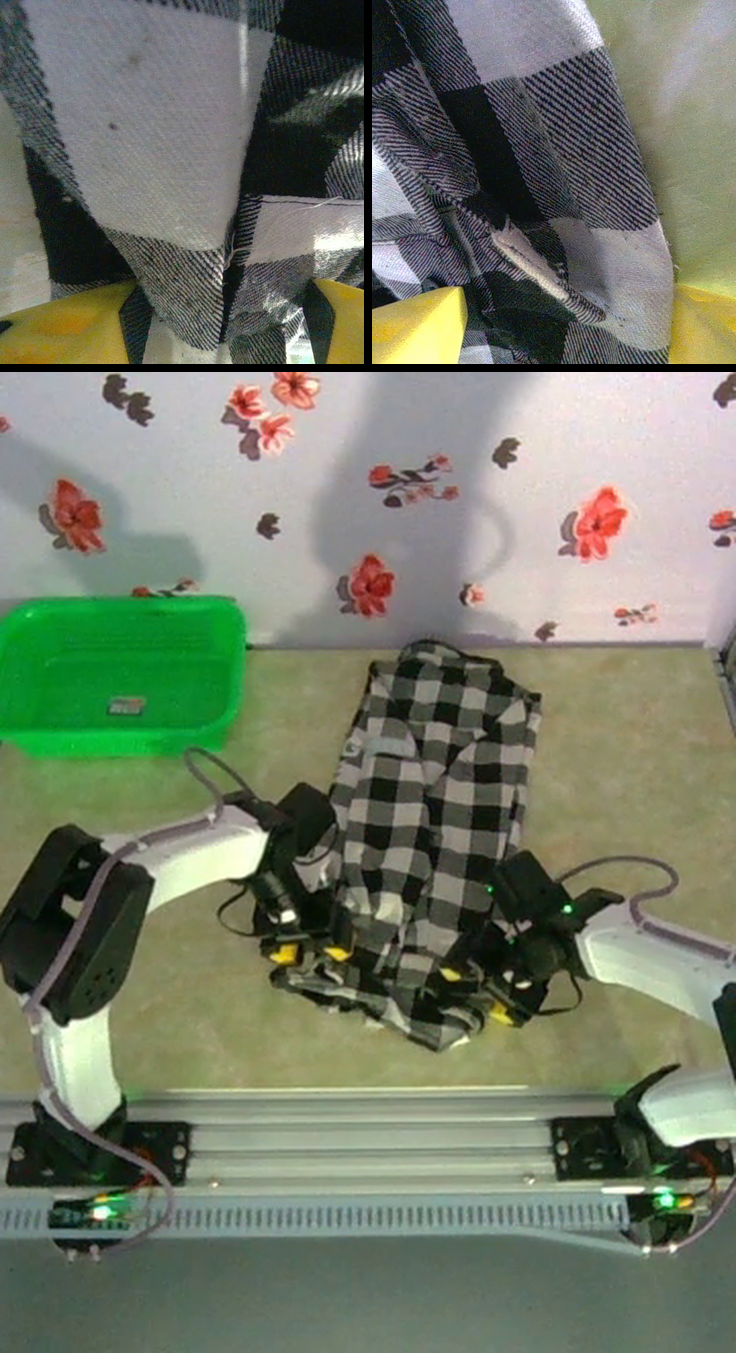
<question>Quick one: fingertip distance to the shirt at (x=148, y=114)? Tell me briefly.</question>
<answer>The distance from the fingertips to the shirt at (x=148, y=114) is 0.06 m.</answer>
